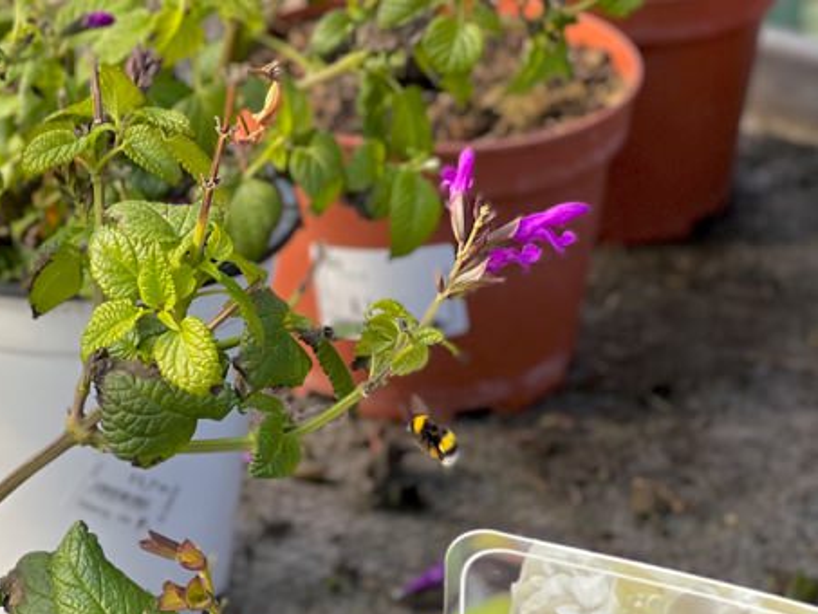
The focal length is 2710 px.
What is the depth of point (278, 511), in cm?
152.6
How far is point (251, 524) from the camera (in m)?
1.512
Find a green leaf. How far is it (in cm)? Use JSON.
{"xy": [98, 605], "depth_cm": 98.0}
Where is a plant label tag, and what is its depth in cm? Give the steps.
Position in the image: (381, 282)
Opposite edges: (313, 280), (464, 300)
Size in the image = √((464 − 313)² + (300 − 280)²) = 152 px
True size ≈ 8.6 cm
Distance = focal length × true size ÷ size in the image = 2710 × 8.6 ÷ 152 = 153.3 cm
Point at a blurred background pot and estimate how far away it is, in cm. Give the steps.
Position in the image: (493, 316)
Opposite edges: (320, 392), (641, 74)
Size in the image = √((641 − 320)² + (392 − 74)²) = 452 px
True size ≈ 26.1 cm
Distance = focal length × true size ÷ size in the image = 2710 × 26.1 ÷ 452 = 156.5 cm
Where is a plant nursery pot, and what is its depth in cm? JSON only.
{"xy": [27, 410], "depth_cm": 127.6}
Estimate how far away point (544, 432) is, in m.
1.608
